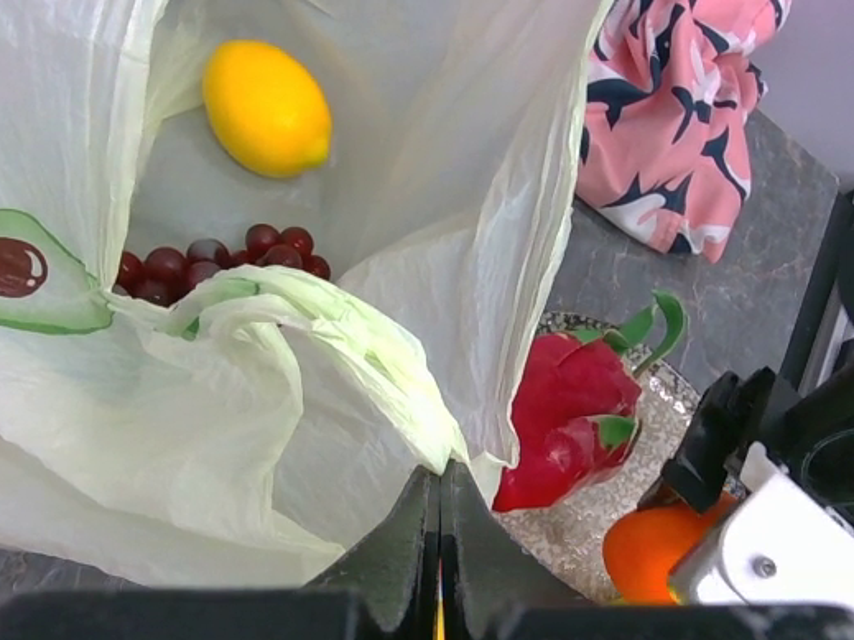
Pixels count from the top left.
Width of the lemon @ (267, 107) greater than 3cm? Yes.
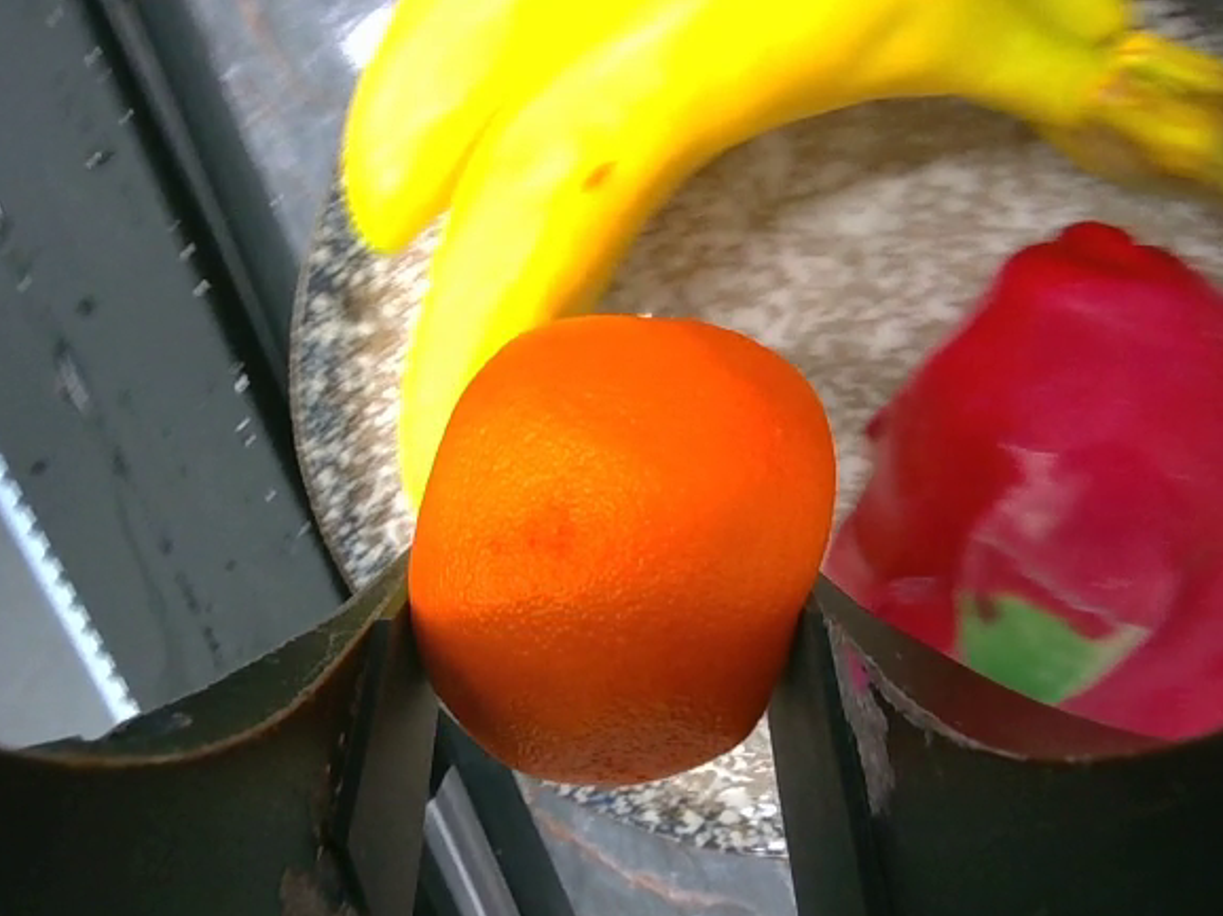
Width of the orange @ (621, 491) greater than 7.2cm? No.
